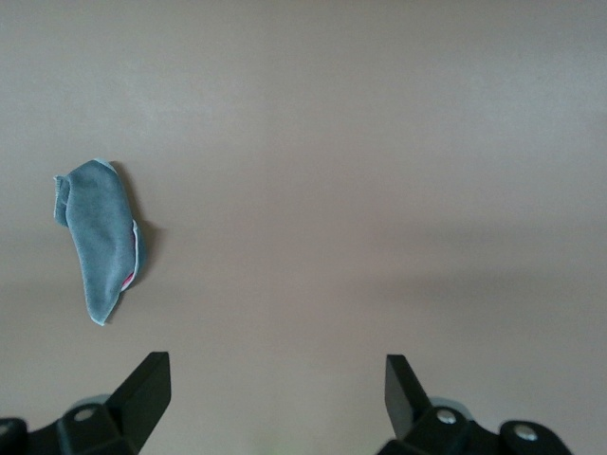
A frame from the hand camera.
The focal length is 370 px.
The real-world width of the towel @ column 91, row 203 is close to 9.8 centimetres.
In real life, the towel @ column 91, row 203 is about 19.5 centimetres long.
